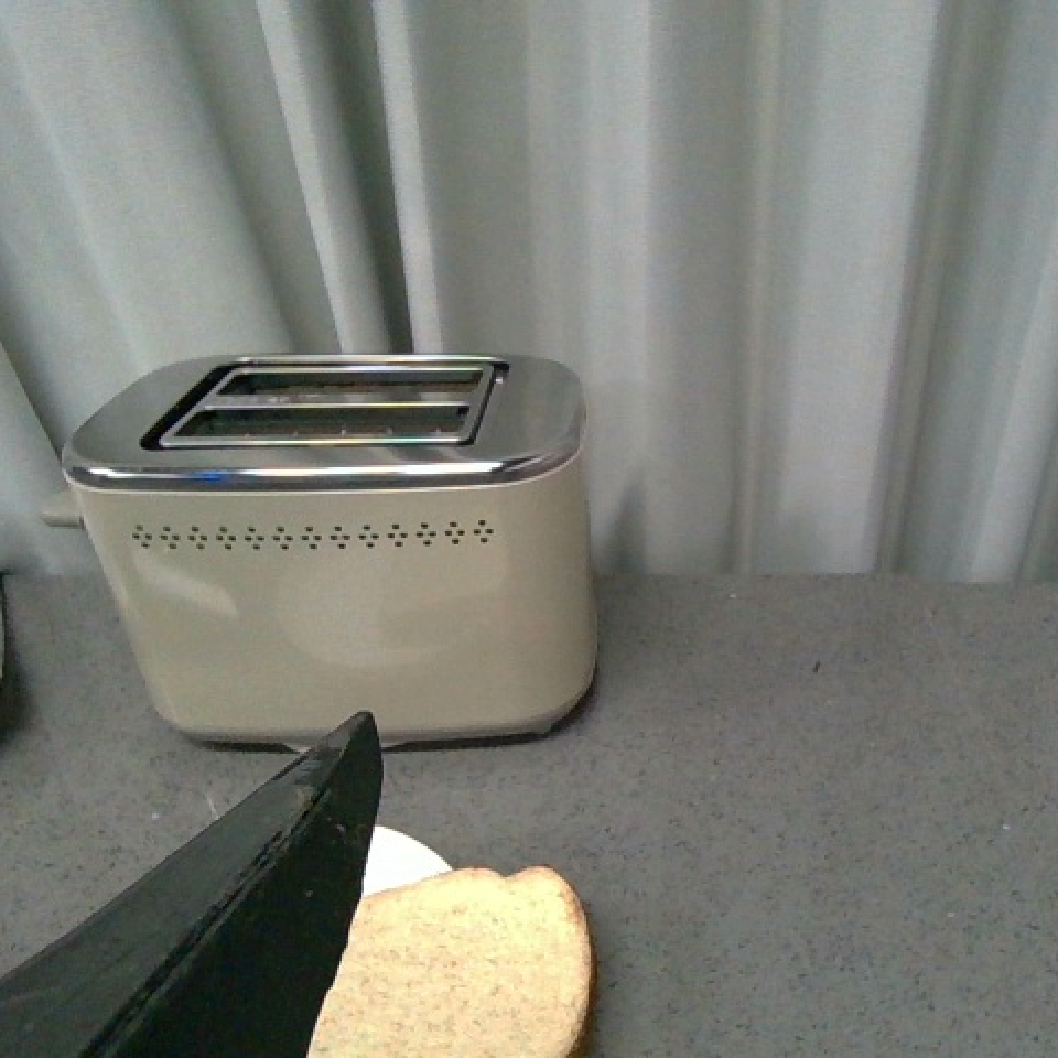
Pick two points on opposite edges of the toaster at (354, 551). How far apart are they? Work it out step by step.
True size ≈ 24.1 cm
Endpoints: (95, 551), (589, 551)
Size in pixels = 589 − 95 = 494 px
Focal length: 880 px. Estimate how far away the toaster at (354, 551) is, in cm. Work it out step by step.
Distance from the camera = focal length × true size / size in pixels = 880 × 24.1 / 494 = 42.9 cm
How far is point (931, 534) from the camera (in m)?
0.690
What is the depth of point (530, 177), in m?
0.573
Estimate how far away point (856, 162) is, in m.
0.516
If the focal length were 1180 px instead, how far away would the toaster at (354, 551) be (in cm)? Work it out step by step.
Distance from the camera = focal length × true size / size in pixels = 1180 × 24.1 / 494 = 57.6 cm
